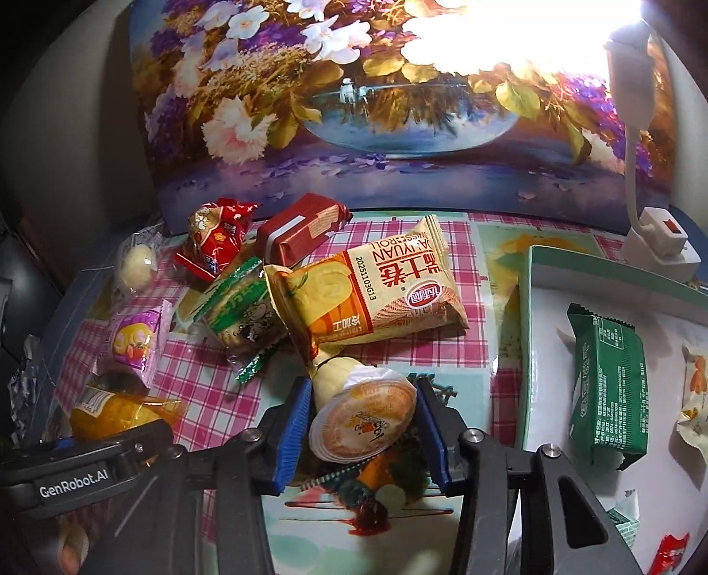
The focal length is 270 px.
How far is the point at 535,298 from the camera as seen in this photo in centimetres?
14.5

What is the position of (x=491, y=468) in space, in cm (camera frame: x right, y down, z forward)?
(3.6, 4.3, 5.9)

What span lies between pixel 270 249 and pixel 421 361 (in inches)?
5.02

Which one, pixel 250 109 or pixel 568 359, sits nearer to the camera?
pixel 568 359

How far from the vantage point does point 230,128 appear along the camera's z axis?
7.73 inches

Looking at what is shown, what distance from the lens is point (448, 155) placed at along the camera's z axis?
181mm

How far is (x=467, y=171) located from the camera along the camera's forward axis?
0.607 feet

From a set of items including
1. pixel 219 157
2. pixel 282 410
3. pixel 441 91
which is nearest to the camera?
pixel 282 410

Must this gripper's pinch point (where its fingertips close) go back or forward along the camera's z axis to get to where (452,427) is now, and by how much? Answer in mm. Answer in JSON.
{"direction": "back", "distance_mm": 49}

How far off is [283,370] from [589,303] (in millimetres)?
201

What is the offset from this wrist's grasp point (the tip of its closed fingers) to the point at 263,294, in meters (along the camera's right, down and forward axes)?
(-0.059, -0.047, 0.031)

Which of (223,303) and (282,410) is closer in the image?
(282,410)

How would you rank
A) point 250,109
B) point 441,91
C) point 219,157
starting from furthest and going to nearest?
point 219,157 > point 250,109 > point 441,91

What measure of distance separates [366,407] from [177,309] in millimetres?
198

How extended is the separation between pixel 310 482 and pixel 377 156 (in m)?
0.228

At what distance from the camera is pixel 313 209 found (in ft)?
0.659

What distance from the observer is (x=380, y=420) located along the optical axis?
10.5cm

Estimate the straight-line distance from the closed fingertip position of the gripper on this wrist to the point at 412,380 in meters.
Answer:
0.028

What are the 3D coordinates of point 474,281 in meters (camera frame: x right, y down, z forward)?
(0.075, -0.019, 0.165)

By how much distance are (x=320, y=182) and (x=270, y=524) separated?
0.252 meters

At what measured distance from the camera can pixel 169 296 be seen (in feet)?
0.724

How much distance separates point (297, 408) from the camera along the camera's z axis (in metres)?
0.092

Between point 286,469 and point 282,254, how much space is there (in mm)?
142

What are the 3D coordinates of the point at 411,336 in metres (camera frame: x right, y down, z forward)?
(0.030, 0.014, 0.151)

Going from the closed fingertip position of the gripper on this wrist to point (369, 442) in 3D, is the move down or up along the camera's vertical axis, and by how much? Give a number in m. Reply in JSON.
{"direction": "down", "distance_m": 0.021}

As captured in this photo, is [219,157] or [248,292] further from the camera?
[219,157]

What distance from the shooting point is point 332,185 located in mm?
220
